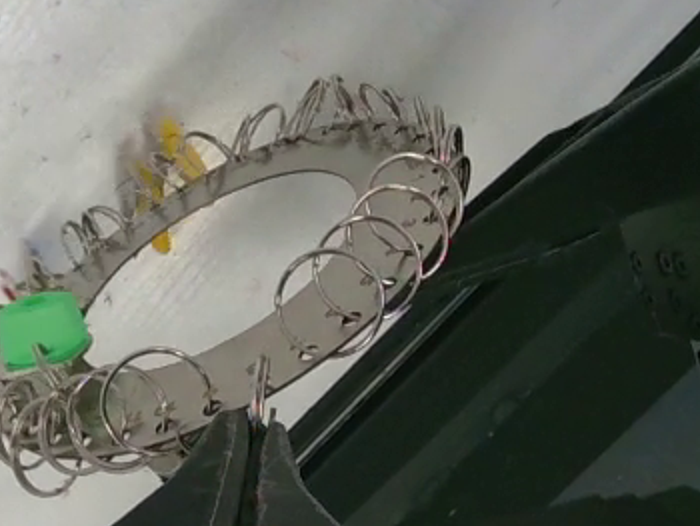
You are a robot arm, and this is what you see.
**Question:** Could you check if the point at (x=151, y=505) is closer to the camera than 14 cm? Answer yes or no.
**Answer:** Yes.

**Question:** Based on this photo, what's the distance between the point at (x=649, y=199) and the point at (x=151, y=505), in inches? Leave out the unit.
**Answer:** 4.1

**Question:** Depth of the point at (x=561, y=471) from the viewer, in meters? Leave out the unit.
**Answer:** 0.453

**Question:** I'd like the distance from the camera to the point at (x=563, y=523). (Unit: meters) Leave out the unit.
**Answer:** 0.194

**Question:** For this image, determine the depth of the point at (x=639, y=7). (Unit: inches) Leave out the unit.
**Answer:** 15.1

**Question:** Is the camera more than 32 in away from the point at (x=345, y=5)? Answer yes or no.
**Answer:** No.

